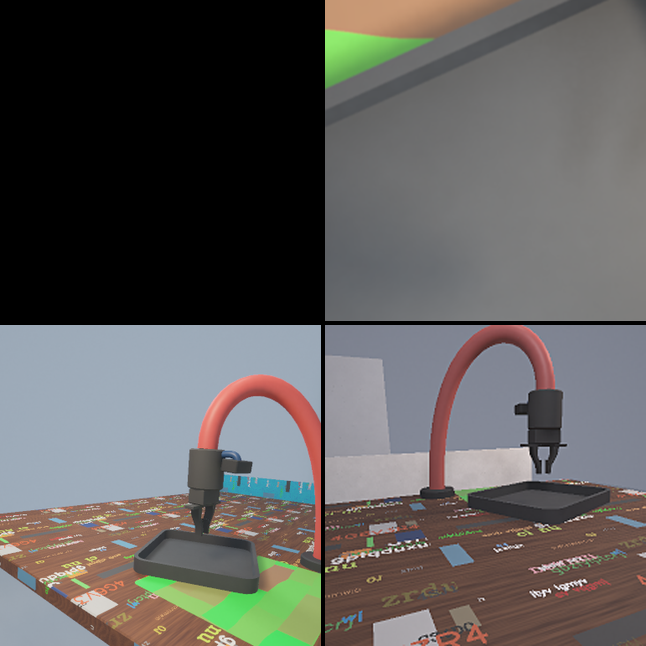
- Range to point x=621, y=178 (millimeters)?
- 185 mm
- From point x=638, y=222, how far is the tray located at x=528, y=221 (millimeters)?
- 50 mm
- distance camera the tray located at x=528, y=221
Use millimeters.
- 193 mm
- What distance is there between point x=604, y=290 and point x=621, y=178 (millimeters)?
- 52 mm
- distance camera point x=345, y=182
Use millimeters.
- 208 mm
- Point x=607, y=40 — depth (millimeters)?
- 183 mm
